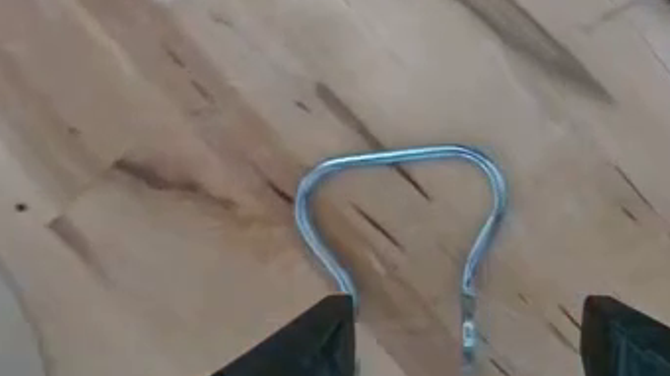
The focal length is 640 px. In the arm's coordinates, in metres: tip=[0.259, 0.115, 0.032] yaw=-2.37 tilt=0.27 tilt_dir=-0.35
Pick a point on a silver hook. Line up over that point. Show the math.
Silver hook: pixel (468, 154)
Going straight down, the gripper lands at: (477, 269)
Error right in the image ≈ -0.002 m
Error up in the image ≈ 0.026 m
Image right, in the arm's axes = (cos(yaw), sin(yaw)) = (cos(-2.37), sin(-2.37)) = (-0.717, -0.697)
Image up, in the arm's axes = (-sin(yaw), cos(yaw)) = (0.697, -0.717)
Move = error right · image right + error up · image up = -0.002 · (-0.717, -0.697) + 0.026 · (0.697, -0.717) = (0.020, -0.017) m
Target = tip + move = (0.259, 0.115) + (0.020, -0.017) = (0.279, 0.098) m
Distance to move = √(0.020² + (-0.017)²) = 0.026 m
Lined up already (within 0.02 m)? 0.026 ≥ 0.02, so no
